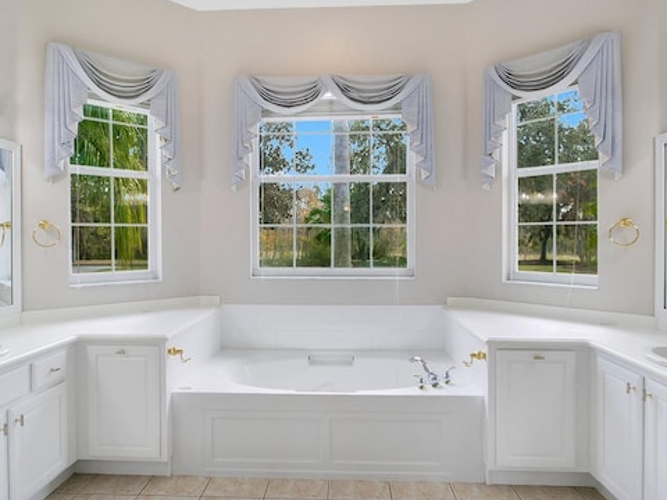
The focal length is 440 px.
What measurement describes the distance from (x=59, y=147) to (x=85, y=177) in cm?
27

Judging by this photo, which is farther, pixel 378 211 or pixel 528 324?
pixel 378 211

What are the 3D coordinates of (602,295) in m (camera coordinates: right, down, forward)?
(1.65, 0.28, 2.69)

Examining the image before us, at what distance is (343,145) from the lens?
3.38m

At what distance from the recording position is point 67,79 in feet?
9.12

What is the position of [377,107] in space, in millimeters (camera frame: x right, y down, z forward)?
(317, -1031, 3169)

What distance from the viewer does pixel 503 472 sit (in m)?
2.35

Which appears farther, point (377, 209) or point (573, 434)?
point (377, 209)

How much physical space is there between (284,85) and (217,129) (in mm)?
600

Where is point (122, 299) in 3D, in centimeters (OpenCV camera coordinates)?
(-148, 35, 308)

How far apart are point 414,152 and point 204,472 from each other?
8.05 ft

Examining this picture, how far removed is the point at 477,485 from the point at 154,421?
1752 millimetres

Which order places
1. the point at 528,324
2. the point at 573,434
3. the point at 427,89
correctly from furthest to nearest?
the point at 427,89 > the point at 528,324 > the point at 573,434

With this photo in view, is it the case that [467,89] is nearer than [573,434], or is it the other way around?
[573,434]

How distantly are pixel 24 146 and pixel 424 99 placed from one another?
263 centimetres

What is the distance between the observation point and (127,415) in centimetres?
237

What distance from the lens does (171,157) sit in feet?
10.3

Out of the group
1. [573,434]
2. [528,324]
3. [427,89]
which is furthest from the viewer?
[427,89]

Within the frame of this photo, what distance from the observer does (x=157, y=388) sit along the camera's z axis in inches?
92.9

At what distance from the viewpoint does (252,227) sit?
3347 mm

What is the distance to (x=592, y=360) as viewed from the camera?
7.39ft

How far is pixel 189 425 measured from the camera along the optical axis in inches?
95.1

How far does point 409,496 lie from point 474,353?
827mm
